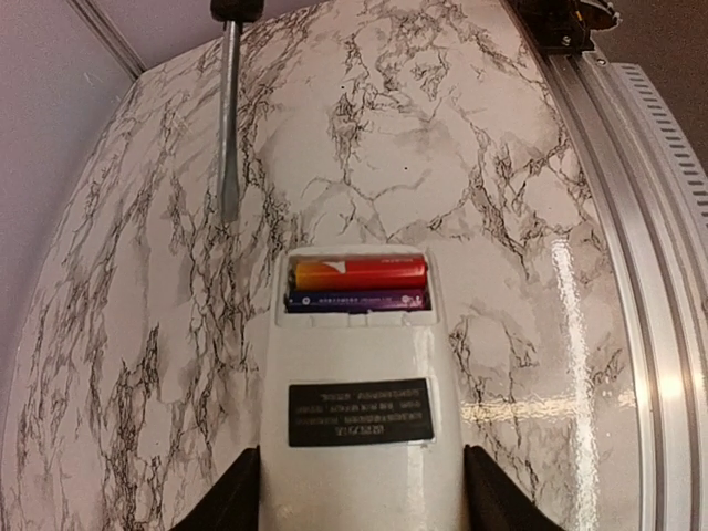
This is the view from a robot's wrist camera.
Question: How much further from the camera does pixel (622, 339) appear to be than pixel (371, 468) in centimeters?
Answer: Around 12.1 cm.

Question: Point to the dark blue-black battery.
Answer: (356, 300)

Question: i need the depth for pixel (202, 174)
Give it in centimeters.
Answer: Around 38.7 cm.

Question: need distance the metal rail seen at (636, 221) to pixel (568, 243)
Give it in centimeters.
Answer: Around 6.5 cm.

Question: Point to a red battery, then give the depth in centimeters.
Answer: (356, 273), 12.1 cm

